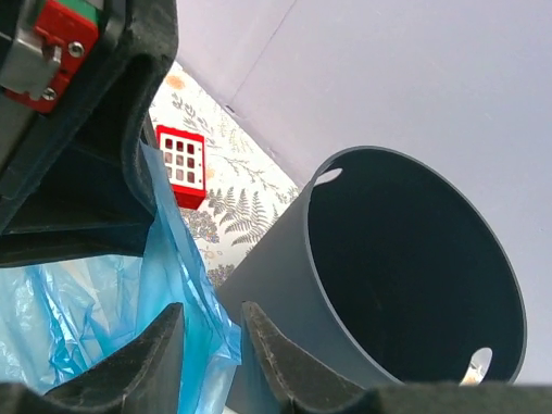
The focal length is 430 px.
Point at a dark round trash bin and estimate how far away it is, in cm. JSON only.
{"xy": [380, 273], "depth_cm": 42.2}
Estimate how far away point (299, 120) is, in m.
0.587
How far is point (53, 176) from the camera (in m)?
0.124
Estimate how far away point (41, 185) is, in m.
0.126
